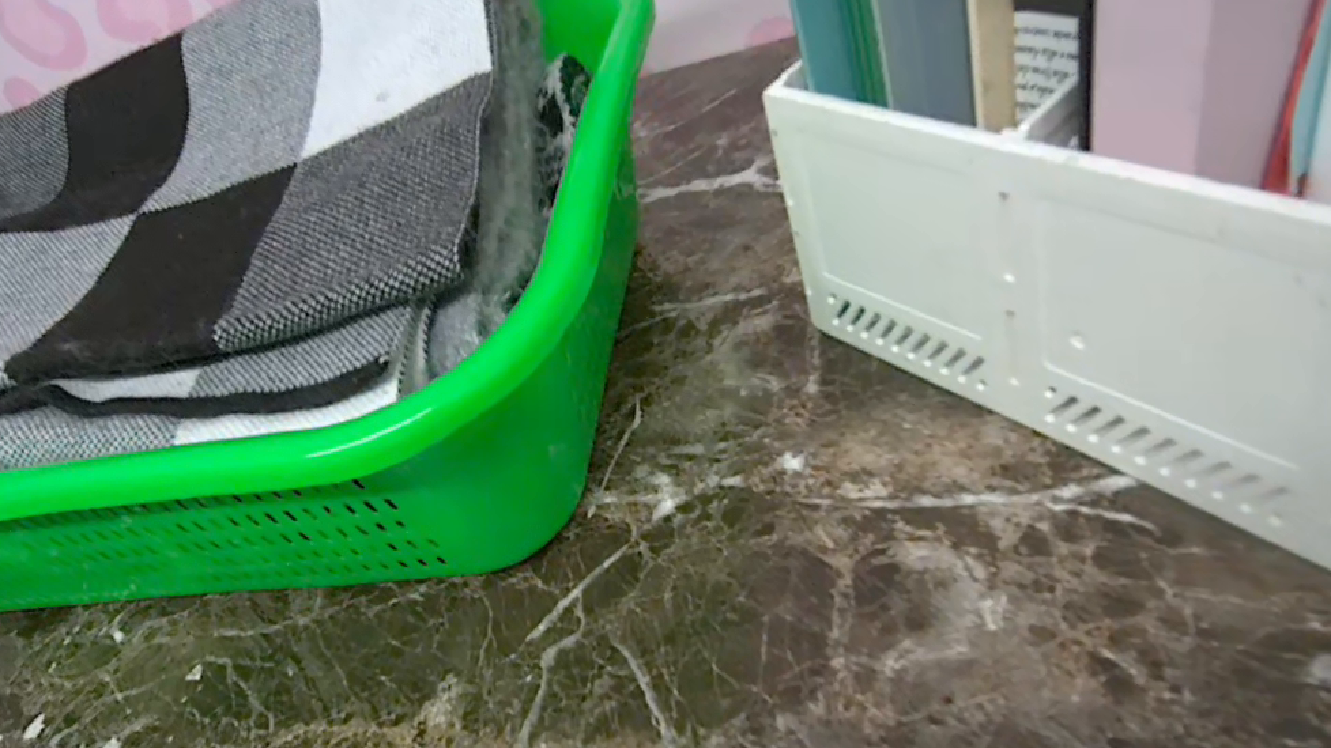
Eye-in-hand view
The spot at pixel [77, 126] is 12.2cm above the work surface.
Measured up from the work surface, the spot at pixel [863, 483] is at 0.0cm.
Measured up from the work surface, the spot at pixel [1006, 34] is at 8.1cm.
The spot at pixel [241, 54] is 12.6cm above the work surface.
